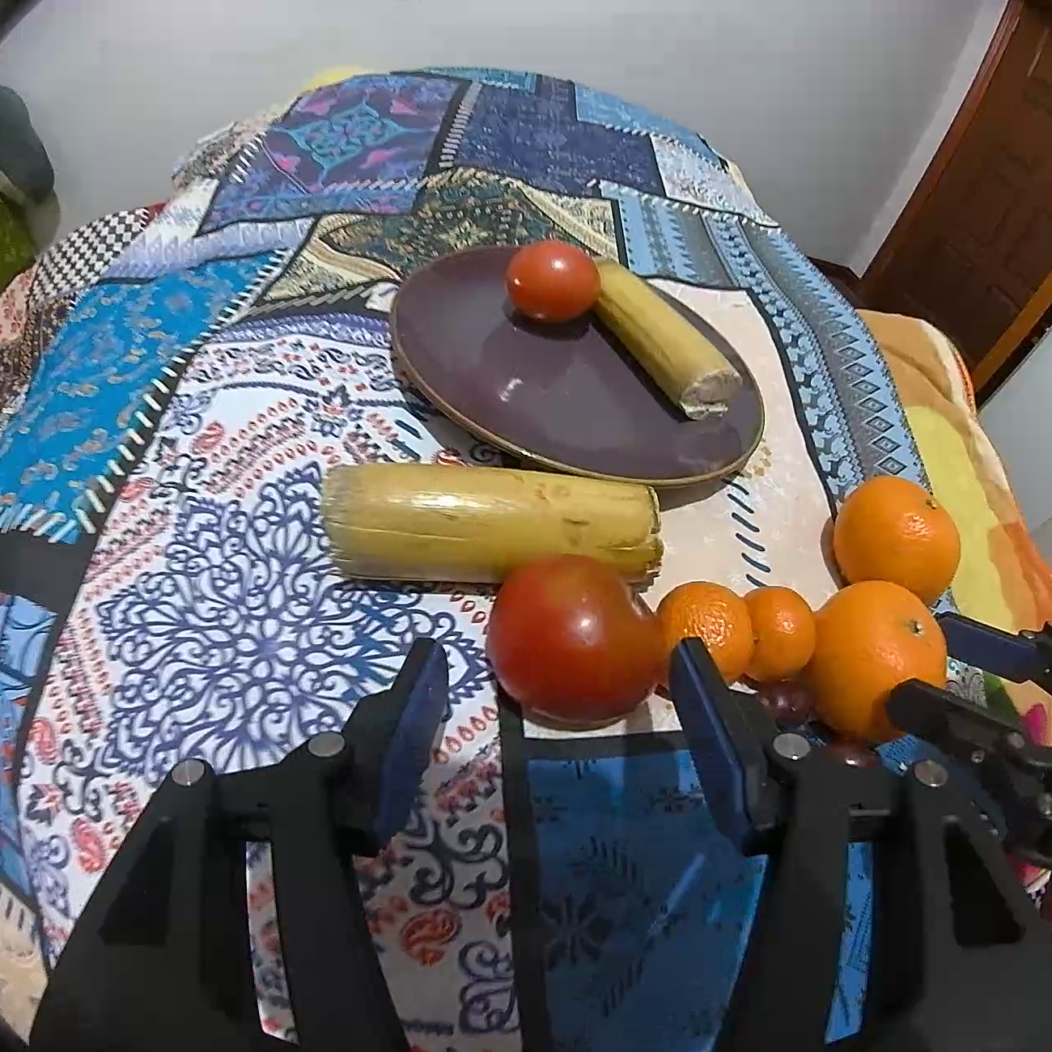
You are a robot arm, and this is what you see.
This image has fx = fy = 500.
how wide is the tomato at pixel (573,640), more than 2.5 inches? No
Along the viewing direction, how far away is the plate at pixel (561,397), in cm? 22.4 centimetres
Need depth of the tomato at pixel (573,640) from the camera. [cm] 12.0 centimetres
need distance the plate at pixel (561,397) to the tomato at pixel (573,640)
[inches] 5.3 inches
